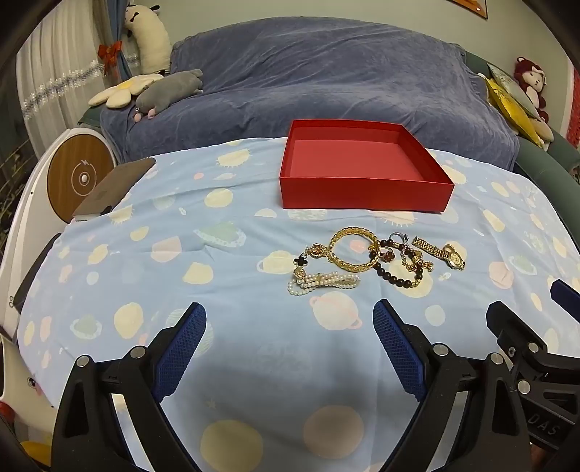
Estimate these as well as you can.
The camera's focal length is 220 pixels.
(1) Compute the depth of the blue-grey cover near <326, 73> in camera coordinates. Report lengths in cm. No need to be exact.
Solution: 92
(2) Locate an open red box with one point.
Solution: <366, 198>
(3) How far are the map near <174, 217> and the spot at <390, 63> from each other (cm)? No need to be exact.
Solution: Not in this picture
